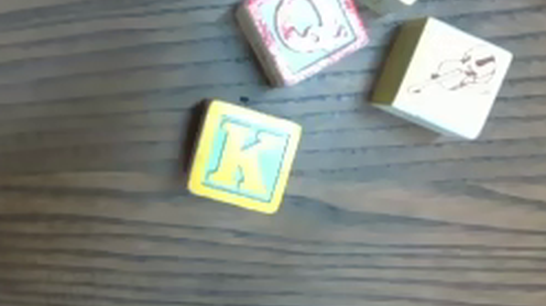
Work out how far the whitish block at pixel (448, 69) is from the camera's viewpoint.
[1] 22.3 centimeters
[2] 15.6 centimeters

1

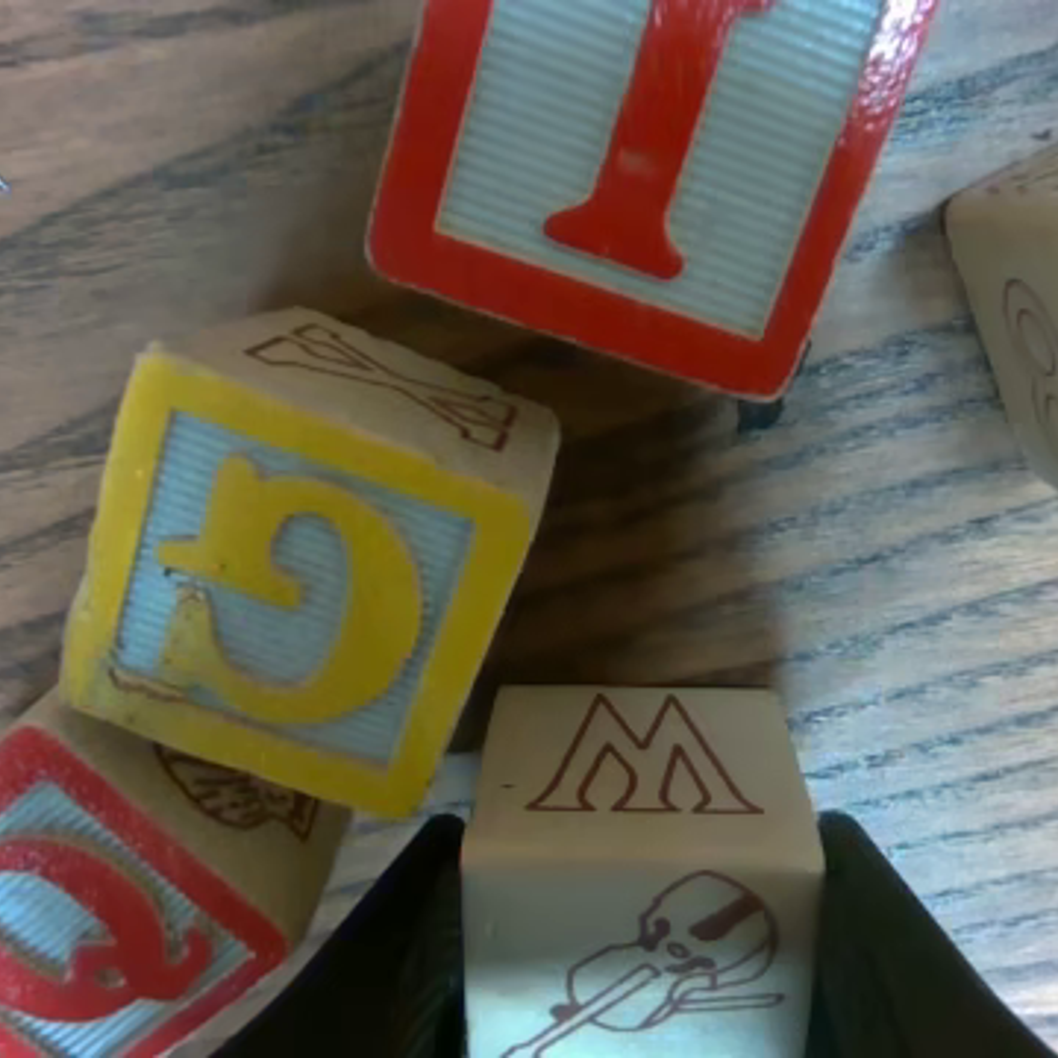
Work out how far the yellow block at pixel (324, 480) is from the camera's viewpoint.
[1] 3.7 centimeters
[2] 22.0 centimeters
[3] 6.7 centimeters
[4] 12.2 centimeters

3

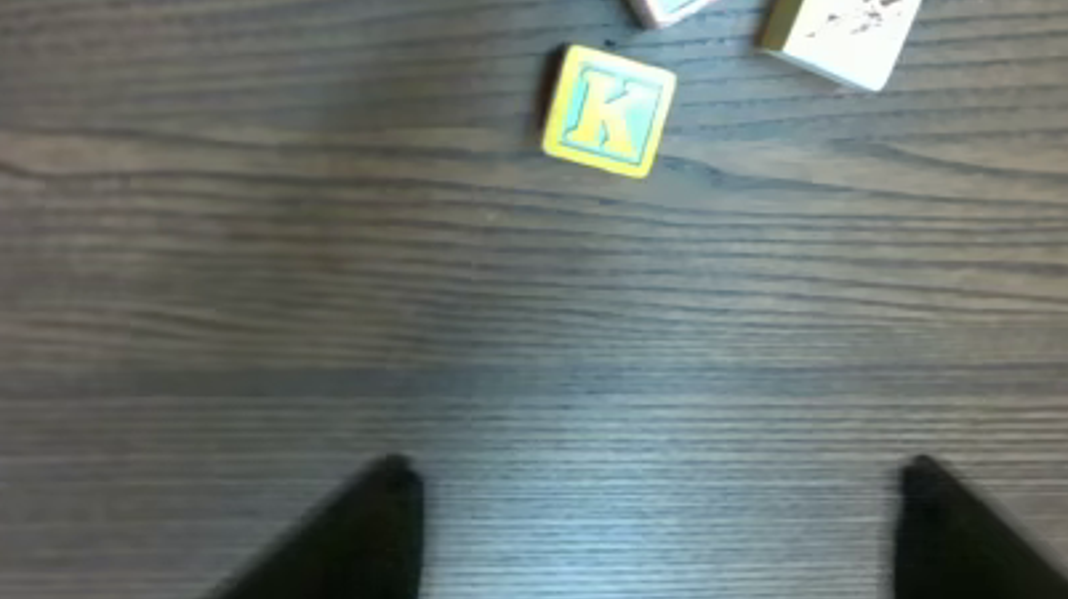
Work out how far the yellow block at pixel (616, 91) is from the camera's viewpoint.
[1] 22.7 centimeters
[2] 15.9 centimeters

1

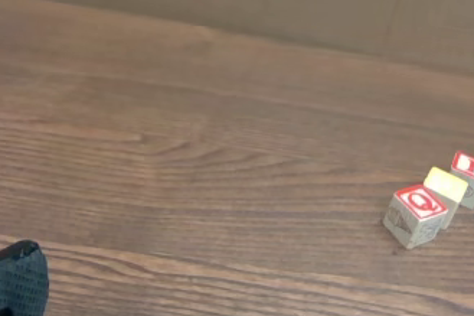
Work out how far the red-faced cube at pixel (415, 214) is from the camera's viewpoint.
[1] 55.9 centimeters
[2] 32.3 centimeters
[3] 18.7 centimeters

2

